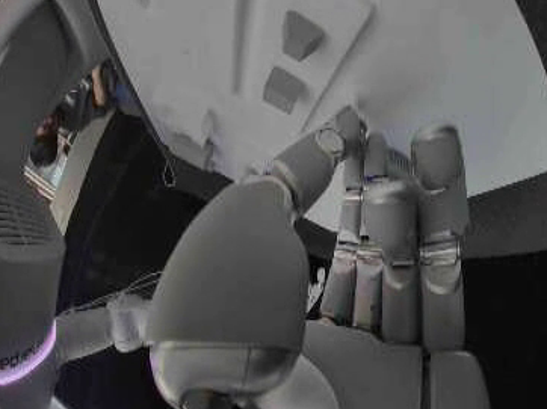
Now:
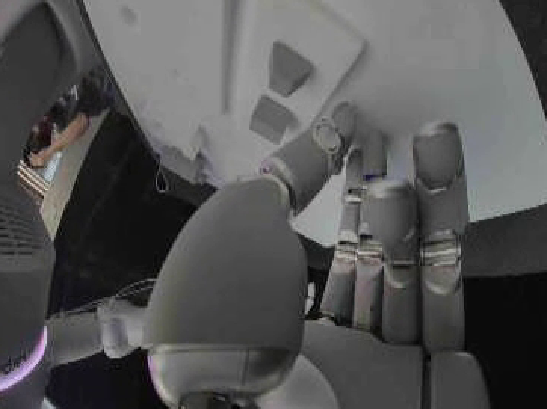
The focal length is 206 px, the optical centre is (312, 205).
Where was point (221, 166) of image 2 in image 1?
[230, 151]
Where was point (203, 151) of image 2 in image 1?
[212, 136]
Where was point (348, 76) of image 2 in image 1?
[357, 43]
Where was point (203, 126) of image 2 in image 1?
[213, 108]
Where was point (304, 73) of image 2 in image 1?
[316, 38]
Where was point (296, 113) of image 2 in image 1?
[307, 84]
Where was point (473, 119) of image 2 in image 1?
[478, 82]
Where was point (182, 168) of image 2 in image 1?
[191, 154]
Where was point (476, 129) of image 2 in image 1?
[482, 91]
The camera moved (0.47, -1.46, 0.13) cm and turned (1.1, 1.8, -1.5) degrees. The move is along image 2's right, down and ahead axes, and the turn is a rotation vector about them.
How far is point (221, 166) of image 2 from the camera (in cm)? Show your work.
Match in image 1: (230, 151)
Lens distortion: too large to triangulate
Depth ≈ 25.9 cm
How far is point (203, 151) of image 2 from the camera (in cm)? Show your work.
Match in image 1: (212, 136)
Lens distortion: too large to triangulate
Depth ≈ 23.9 cm
